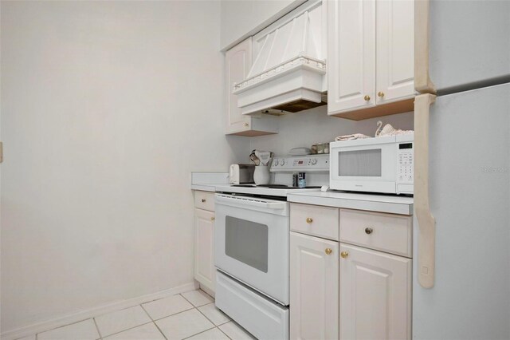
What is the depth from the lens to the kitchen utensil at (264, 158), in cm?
256.8
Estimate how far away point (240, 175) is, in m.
2.725
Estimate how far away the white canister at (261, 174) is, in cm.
255.9
